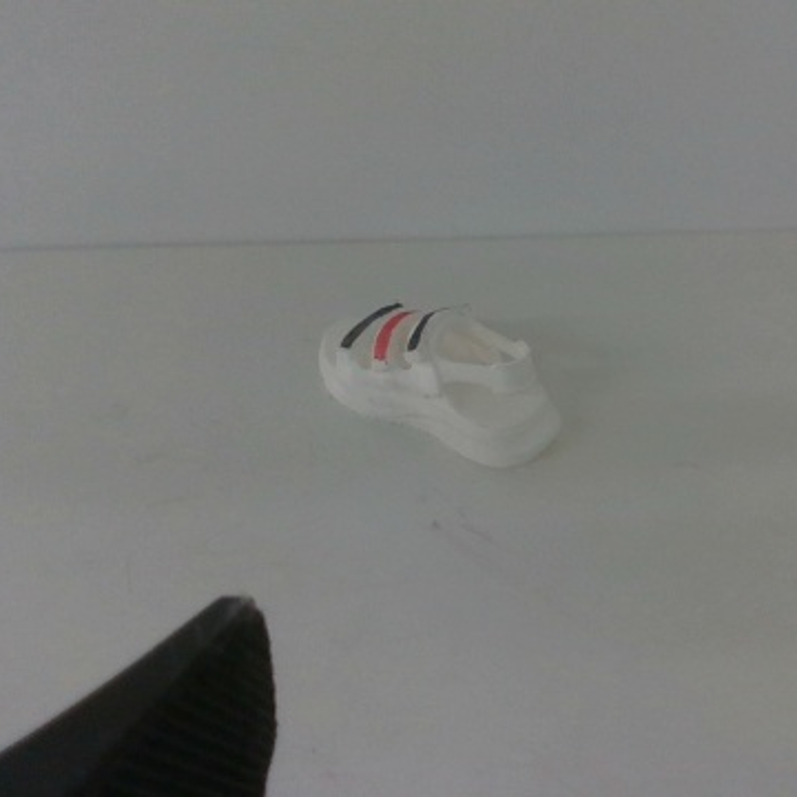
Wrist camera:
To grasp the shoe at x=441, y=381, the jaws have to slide left.
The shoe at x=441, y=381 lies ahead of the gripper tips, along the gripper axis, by 32.5cm.
